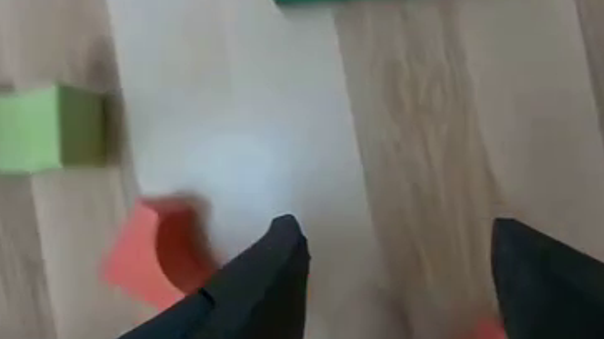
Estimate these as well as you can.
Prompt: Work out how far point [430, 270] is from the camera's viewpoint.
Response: 20.0 centimetres.

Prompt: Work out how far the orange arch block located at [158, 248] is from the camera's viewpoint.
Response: 18.8 centimetres.

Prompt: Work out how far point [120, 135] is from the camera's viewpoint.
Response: 21.8 centimetres.

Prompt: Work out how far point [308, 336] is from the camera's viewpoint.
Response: 20.7 centimetres.

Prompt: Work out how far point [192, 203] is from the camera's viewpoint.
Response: 21.4 centimetres.

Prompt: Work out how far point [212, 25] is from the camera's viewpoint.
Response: 21.2 centimetres.

